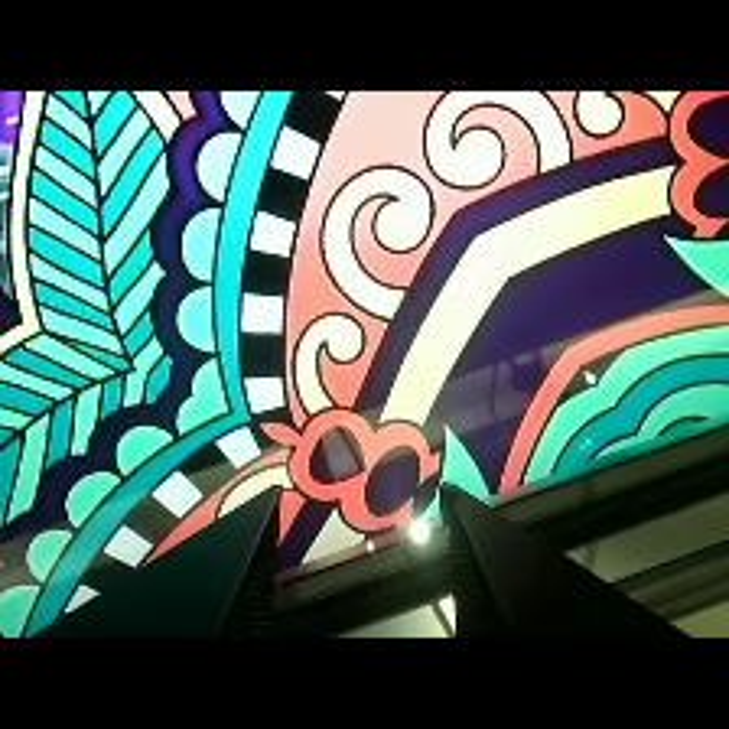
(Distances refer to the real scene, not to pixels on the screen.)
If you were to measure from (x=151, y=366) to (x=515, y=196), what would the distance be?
0.17 meters

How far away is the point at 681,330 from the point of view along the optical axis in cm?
34.9

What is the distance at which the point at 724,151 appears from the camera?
1.086 ft

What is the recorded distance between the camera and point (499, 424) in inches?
13.81

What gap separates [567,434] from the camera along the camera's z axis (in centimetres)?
35.5

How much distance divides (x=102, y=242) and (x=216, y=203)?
0.05 metres

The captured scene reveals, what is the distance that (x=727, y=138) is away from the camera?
330 millimetres

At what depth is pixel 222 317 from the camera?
0.33m

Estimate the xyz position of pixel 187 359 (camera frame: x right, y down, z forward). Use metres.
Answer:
(-0.064, -0.008, 0.329)

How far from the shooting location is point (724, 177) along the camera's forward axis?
0.33 meters

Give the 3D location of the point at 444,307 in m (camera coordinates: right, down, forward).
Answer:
(0.045, -0.030, 0.336)

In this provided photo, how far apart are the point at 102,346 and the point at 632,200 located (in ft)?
0.76

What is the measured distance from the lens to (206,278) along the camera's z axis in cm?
32.2

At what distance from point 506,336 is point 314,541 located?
0.13 metres

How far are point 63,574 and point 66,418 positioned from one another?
7.3 cm

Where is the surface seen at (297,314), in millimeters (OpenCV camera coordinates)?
(-18, -27, 330)

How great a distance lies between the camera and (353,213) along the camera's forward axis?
32.2 centimetres

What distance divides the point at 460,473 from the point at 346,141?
0.15m
